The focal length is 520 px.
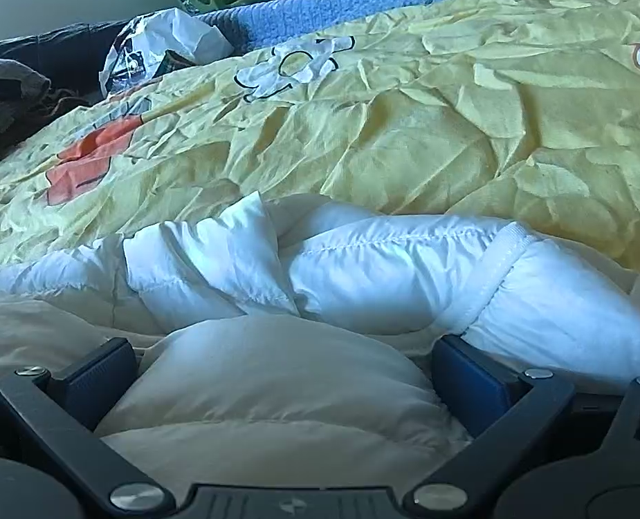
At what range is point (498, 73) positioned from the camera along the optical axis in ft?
0.93

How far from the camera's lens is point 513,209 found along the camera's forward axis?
0.643 feet

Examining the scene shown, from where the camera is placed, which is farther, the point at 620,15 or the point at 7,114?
the point at 7,114

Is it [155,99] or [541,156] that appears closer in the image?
[541,156]

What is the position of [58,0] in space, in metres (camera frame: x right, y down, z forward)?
(-1.086, -1.076, 1.758)

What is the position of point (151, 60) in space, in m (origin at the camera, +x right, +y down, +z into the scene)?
(-0.215, -0.254, 0.600)

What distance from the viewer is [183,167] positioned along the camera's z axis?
31.8 cm

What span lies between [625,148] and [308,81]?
0.806 ft

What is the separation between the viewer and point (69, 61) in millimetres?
719

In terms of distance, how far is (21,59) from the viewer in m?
0.69

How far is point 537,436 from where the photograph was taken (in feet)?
0.24

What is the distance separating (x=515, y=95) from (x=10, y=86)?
2.056 feet

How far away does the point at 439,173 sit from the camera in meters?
0.23

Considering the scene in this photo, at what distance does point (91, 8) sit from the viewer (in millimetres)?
1869

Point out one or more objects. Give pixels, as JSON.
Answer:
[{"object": "garment", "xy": [269, 386]}]

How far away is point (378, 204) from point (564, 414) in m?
0.16

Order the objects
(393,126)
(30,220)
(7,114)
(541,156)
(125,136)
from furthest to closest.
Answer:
(7,114) > (125,136) > (30,220) > (393,126) > (541,156)

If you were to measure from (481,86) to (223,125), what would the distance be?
0.18 metres
